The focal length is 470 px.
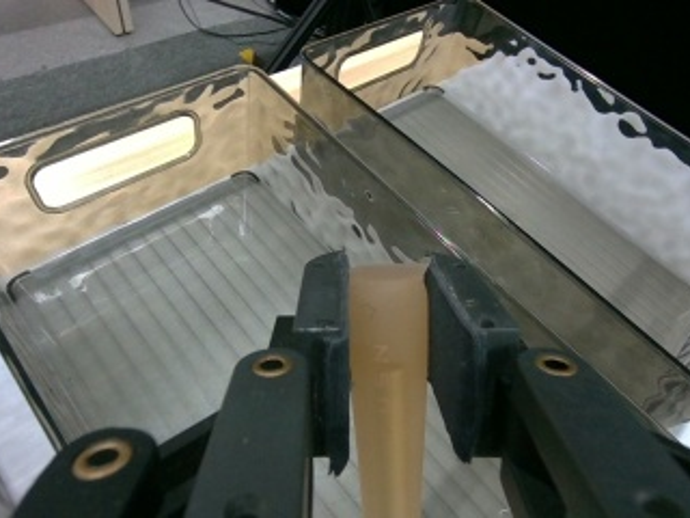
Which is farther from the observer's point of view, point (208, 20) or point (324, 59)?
point (208, 20)

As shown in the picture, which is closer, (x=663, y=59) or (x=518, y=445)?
(x=518, y=445)

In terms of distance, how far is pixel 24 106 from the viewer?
128.0cm

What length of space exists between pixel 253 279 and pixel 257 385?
0.643ft

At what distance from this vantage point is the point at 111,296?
0.780 ft

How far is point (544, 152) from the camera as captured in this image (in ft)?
1.13

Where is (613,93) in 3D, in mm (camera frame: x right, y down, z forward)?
(167, -103, 289)

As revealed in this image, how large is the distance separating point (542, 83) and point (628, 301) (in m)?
0.16

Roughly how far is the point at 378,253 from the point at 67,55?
5.237ft

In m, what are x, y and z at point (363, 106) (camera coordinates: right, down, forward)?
(0.010, -0.080, 0.245)

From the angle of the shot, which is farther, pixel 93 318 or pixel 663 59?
pixel 663 59

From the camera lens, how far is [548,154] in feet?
1.12

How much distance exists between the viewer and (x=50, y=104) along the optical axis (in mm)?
1304

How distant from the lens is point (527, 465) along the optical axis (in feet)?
0.23

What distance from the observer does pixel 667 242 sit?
0.31 metres

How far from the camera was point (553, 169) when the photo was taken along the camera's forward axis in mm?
345

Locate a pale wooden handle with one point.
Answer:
[387, 378]

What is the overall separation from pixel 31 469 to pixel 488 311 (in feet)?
0.67
